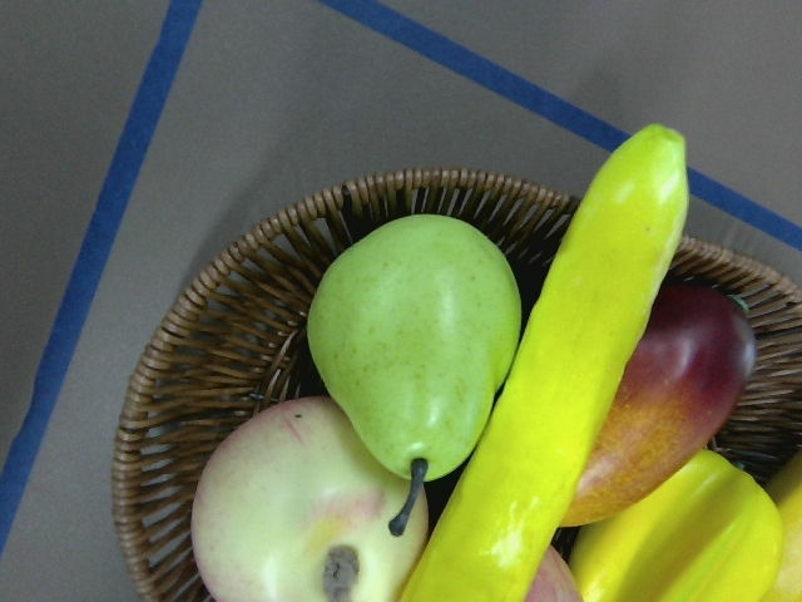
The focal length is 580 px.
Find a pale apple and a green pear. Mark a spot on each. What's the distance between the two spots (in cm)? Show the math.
Pale apple: at (293, 507), depth ≈ 17.5 cm
Green pear: at (416, 307), depth ≈ 17.2 cm
Difference in the image plane ≈ 7.1 cm
Depth difference = 17.5 − 17.2 = 0.3 cm
Straight-line distance = √(difference in the image plane² + depth difference²) = √(7.1² + 0.3²) = 7.1 cm
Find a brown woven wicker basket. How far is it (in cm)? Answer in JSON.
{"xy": [227, 354], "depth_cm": 21.4}
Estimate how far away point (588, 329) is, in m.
0.182
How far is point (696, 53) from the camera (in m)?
0.249
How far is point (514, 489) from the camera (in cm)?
18.2
